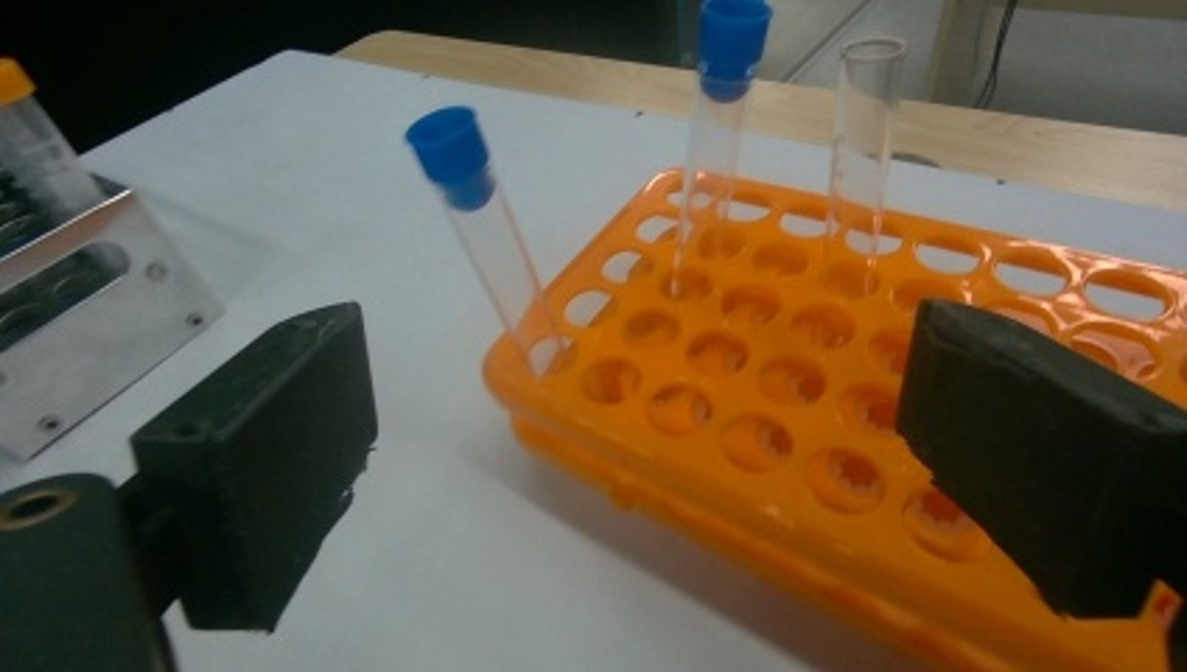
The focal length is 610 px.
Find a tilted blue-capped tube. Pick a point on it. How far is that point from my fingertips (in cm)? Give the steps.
Where the fingertips would meet: pixel (640, 371), depth ≈ 11.2 cm
Tilted blue-capped tube: pixel (482, 233), depth ≈ 15.0 cm
Forward = object depth - fingertip depth = 15.0 - 11.2 = 3.8 cm
Right of the fingertips ≈ -3.6 cm
Down from the fingertips ≈ -3.2 cm
Straight-line distance = sqrt(forward^2 + right^2 + down^2) = sqrt(3.8^2 + (-3.6)^2 + (-3.2)^2) = 6.1 cm
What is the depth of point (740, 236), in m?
0.212
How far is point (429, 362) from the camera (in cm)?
26.3
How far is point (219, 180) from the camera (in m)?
0.412
